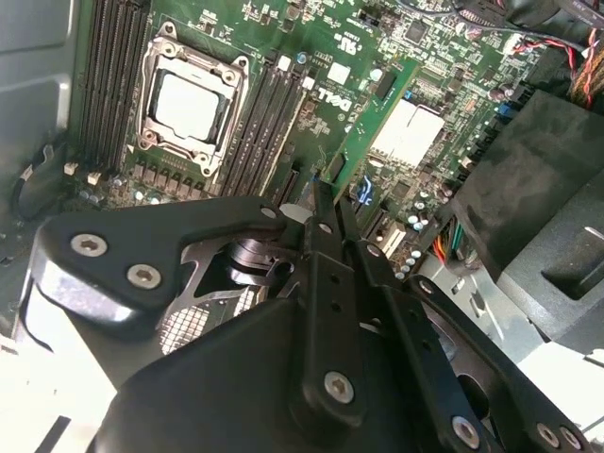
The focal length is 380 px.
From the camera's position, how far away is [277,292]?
115 mm

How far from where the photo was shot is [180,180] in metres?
0.325

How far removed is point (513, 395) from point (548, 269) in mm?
127

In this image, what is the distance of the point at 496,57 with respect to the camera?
0.838 feet

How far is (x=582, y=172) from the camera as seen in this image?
0.598 ft

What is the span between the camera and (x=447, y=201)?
300 millimetres

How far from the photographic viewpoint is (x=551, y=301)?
186 mm

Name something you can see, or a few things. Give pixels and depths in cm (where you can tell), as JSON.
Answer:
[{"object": "socket", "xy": [190, 103], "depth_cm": 28.3}, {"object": "ram", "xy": [377, 119]}]

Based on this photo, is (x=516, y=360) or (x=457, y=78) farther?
(x=457, y=78)

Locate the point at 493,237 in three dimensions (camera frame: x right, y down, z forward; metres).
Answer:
(0.116, 0.008, 0.224)

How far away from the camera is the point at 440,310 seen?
114mm

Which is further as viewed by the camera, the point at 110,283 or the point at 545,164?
the point at 545,164

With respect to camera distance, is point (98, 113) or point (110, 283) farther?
point (98, 113)

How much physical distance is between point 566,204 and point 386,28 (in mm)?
159

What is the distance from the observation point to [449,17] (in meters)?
0.246

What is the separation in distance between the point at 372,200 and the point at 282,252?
0.213 m

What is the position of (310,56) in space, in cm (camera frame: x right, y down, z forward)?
(0.7, -11.9, 26.6)

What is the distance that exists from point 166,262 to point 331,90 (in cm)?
23.0
